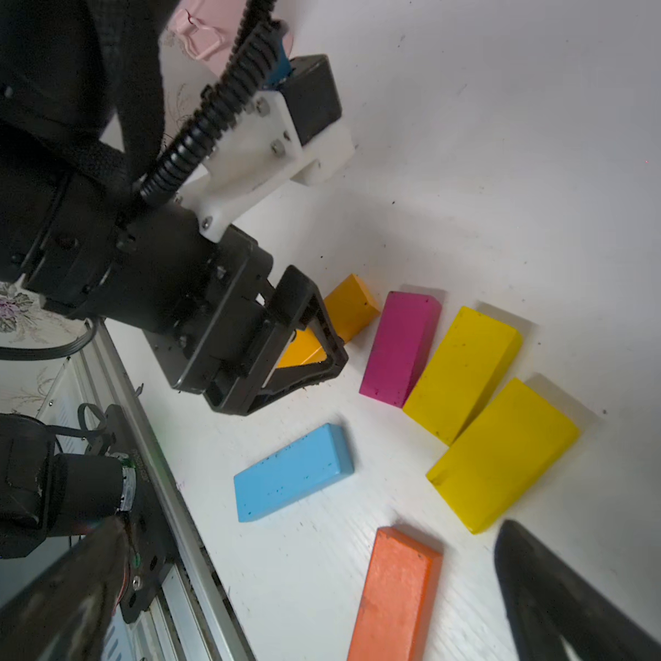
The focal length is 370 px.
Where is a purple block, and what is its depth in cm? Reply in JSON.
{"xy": [406, 320], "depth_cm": 20.9}
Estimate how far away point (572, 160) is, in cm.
18.9
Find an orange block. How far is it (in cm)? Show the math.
Position in the image: (392, 625)
Opposite edges: (363, 592), (431, 608)
Span in pixels = sqrt((431 - 363)**2 + (608 - 592)**2) = 70 px
True span ~ 3.1 cm
Distance = focal length * true span / span in pixels = 370 * 3.1 / 70 = 16.4 cm
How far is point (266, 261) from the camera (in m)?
0.156
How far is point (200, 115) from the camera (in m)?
0.116
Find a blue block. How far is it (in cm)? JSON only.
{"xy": [311, 464], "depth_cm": 22.0}
